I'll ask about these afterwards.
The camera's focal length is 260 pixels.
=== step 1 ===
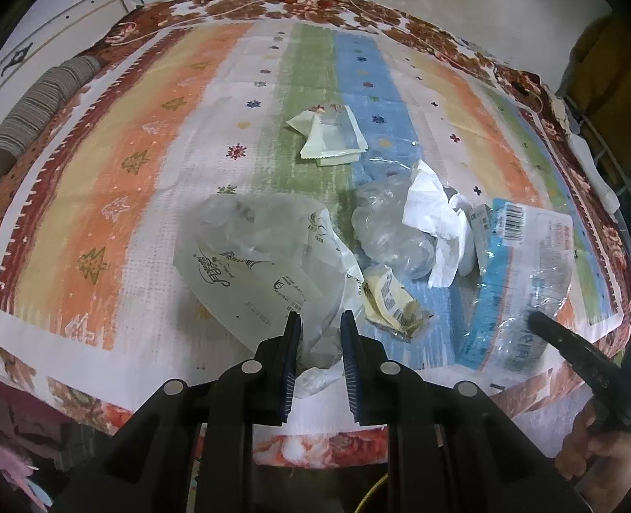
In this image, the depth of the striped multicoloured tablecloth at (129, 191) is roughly twenty-two centimetres.
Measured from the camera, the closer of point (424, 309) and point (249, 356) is point (249, 356).
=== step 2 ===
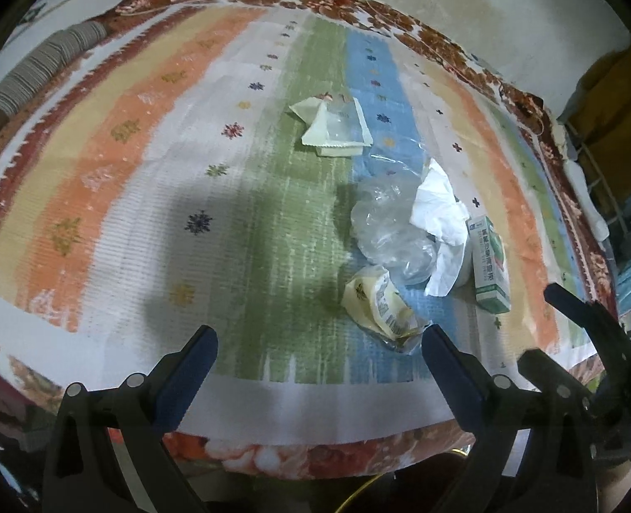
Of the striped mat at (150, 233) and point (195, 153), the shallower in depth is the striped mat at (150, 233).
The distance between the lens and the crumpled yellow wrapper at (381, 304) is nineteen centimetres.
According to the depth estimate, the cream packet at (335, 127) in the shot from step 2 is twenty-three centimetres from the camera.
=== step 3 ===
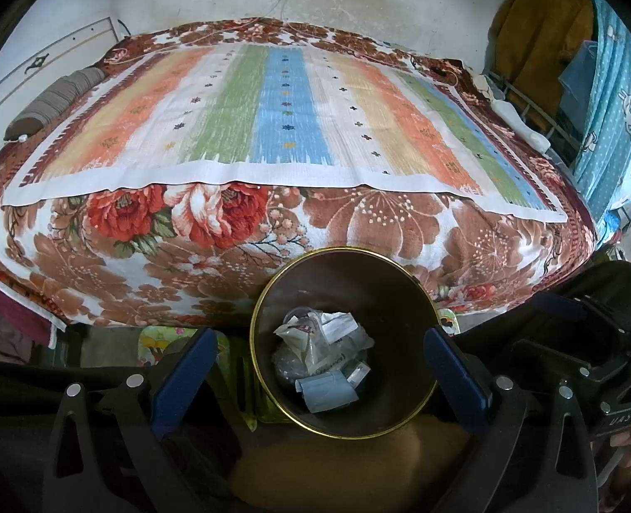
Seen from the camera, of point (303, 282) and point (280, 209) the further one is point (303, 282).
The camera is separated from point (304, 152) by thirty-five centimetres.
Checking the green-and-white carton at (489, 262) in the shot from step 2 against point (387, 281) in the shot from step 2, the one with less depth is point (387, 281) in the shot from step 2.
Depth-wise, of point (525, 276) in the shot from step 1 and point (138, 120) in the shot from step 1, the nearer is point (525, 276) in the shot from step 1.
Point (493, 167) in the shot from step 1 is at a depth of thirty-six centimetres.
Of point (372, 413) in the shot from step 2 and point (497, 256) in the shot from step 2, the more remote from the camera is point (497, 256) in the shot from step 2.
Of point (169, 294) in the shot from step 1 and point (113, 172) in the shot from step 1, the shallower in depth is point (169, 294) in the shot from step 1.
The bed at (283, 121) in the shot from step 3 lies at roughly forty centimetres from the camera.
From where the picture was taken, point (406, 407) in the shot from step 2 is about eighteen centimetres away.
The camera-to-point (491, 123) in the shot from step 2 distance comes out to fifty-two centimetres.
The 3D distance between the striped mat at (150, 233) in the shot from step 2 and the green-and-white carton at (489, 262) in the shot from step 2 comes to thirty-two centimetres.
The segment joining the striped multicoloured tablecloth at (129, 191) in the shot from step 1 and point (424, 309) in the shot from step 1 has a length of thirty-three centimetres.
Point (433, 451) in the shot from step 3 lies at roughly twenty-four centimetres from the camera.
